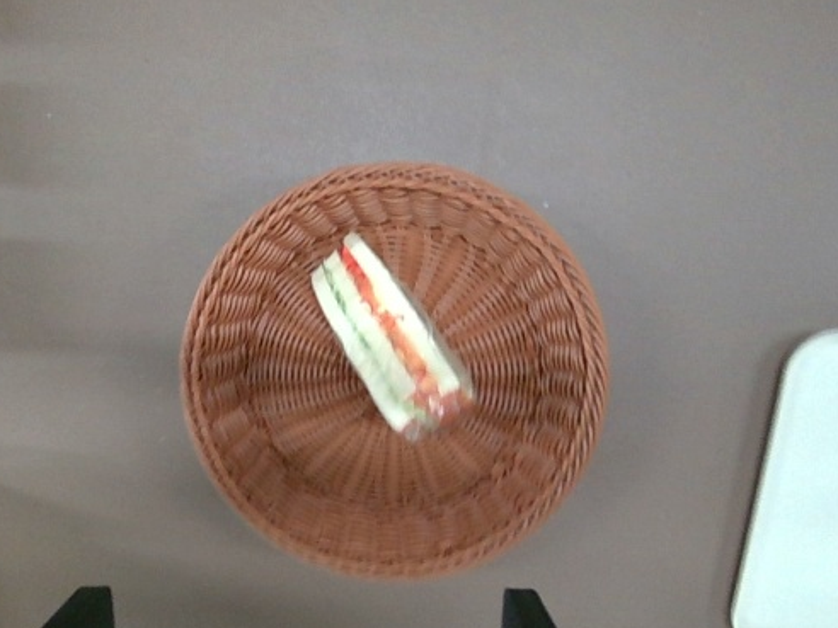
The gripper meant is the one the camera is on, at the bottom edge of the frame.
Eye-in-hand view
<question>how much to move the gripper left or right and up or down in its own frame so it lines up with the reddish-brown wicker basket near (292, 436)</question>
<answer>Left: 4.0 cm, down: 4.4 cm</answer>
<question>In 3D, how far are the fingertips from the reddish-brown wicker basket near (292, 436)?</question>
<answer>Roughly 35.0 cm</answer>
